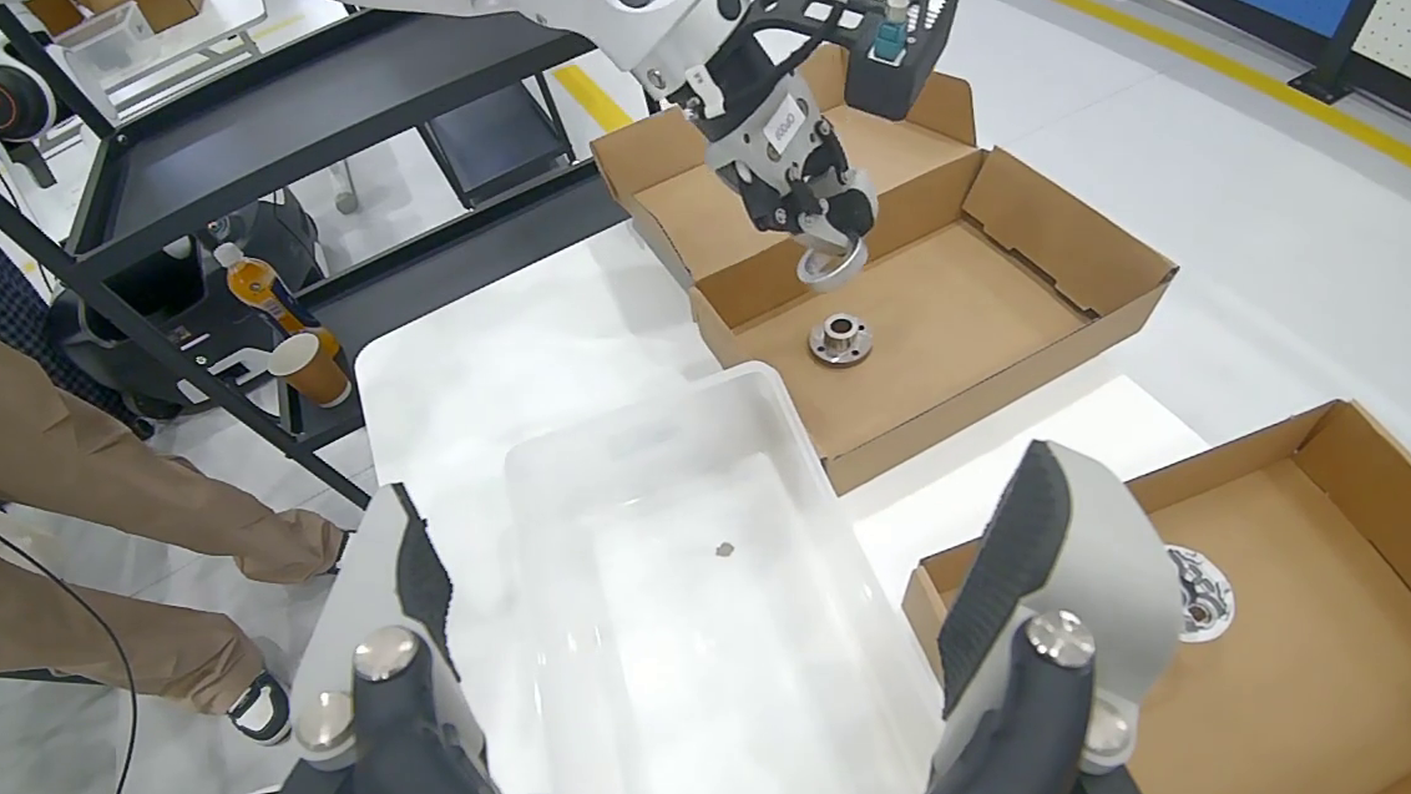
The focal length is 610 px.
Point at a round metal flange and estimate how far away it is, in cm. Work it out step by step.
Position in the image: (1205, 590)
Opposite edges: (1197, 552), (1210, 639)
Size in pixels = √((1210 - 1197)² + (639 - 552)²) = 88 px
Actual size ≈ 4.7 cm
Distance = focal length · actual size / size in pixels = 610 · 4.7 / 88 = 32.6 cm
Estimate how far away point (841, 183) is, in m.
0.398
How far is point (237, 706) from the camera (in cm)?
97.3
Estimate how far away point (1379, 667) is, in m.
0.336
